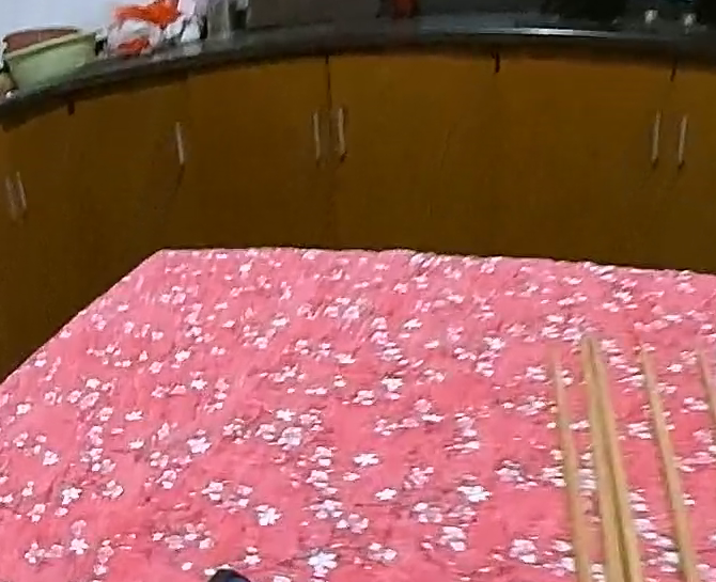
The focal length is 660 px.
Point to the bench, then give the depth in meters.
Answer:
[219, 445], 0.322 meters

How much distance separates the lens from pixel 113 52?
76.56 inches

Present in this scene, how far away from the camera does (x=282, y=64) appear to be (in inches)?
57.46

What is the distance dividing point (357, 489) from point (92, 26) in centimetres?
237.7

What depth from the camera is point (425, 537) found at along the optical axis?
251 mm

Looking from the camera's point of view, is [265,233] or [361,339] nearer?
[361,339]

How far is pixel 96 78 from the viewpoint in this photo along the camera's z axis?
1.599 meters

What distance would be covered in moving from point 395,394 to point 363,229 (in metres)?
1.254

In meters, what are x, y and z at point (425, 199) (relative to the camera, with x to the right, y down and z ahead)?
(0.151, -0.212, 1.508)

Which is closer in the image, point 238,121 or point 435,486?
point 435,486

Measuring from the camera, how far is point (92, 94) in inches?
63.81

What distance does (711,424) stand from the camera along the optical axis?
28.9 centimetres

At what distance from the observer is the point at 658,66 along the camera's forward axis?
4.044 feet

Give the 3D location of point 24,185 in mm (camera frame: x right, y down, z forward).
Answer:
(-862, -289, 1507)

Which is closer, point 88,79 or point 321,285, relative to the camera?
point 321,285

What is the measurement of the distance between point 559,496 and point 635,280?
9.26 inches

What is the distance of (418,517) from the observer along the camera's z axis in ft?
0.856

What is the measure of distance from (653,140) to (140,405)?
126.4 centimetres
